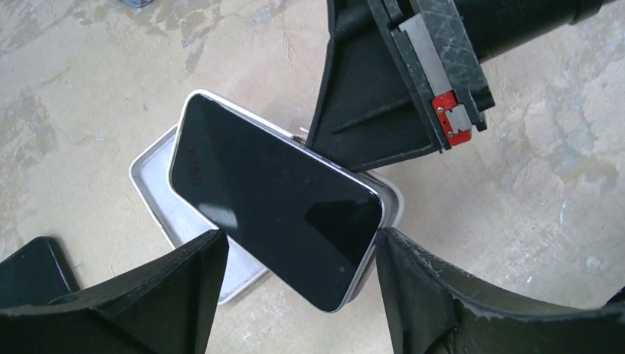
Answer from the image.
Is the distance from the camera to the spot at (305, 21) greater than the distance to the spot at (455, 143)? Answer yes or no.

Yes

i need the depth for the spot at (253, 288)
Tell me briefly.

It's roughly 26.6 centimetres from the lens.

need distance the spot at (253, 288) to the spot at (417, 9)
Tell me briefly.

Approximately 22.9 centimetres.

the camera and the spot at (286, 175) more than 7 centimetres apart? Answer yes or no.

Yes

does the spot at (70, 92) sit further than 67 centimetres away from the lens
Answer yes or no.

No

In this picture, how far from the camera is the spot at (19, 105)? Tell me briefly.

Approximately 34.0 centimetres.

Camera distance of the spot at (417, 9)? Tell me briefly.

About 11.1 centimetres.

